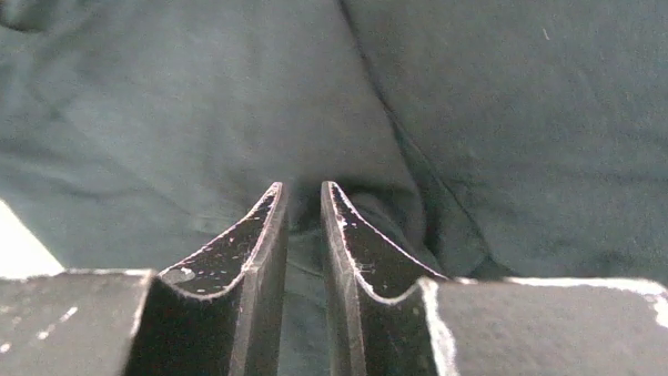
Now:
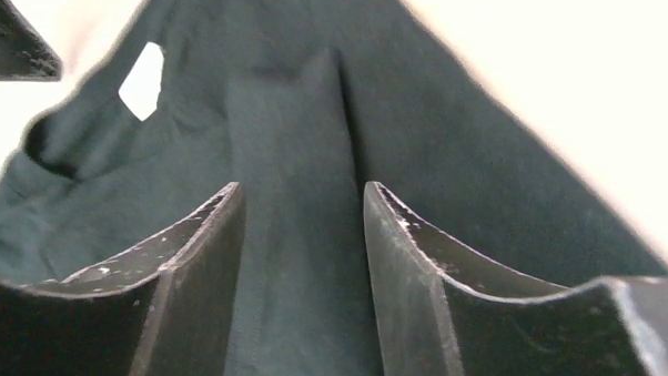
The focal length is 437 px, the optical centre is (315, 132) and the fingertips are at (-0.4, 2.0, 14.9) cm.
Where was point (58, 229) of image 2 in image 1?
[40, 60]
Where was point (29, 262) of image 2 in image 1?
[18, 96]
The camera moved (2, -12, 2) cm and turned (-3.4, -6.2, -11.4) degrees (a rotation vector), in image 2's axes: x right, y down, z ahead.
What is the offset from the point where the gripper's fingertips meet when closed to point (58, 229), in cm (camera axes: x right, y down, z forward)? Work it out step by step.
Same point in image 1: (40, 60)
Lens distortion: small
With the camera's turn undone = (40, 60) rotated by (3.4, 6.2, 11.4) degrees = (119, -8)
Disparity in y = -8 − 229 = -237 px
Pixels from centre = -8 − 132 = -140 px
Depth = (focal length × move down − pixels from centre × move ahead) ÷ disparity = (437 × (-12) − (-140) × 2) ÷ (-237) = (-5244 − (-280)) ÷ (-237) = -4964 ÷ (-237) = 20.9 cm
Right of the camera ≈ -12.5 cm
Down from the camera ≈ 4.7 cm
From the fingertips = (right, down, depth) − fingertips = (-12.5, 4.7, 20.9) − (-0.4, 2.0, 14.9) = (-12.1, 2.7, 6.0) cm
Would the fingertips close on that exact spot? no
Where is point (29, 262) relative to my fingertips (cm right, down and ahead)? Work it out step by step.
Same point in image 1: (18, 96)
Lens distortion: small
With the camera's turn undone = (18, 96) rotated by (3.4, 6.2, 11.4) degrees = (94, 22)
Disparity in y = 22 − 262 = -240 px
Pixels from centre = 22 − 132 = -110 px
Depth = (focal length × move down − pixels from centre × move ahead) ÷ disparity = (437 × (-12) − (-110) × 2) ÷ (-240) = (-5244 − (-220)) ÷ (-240) = -5024 ÷ (-240) = 20.9 cm
Right of the camera ≈ -13.9 cm
Down from the camera ≈ 6.3 cm
From the fingertips = (right, down, depth) − fingertips = (-13.9, 6.3, 20.9) − (-0.4, 2.0, 14.9) = (-13.5, 4.3, 6.0) cm
Would the fingertips close on that exact spot? no
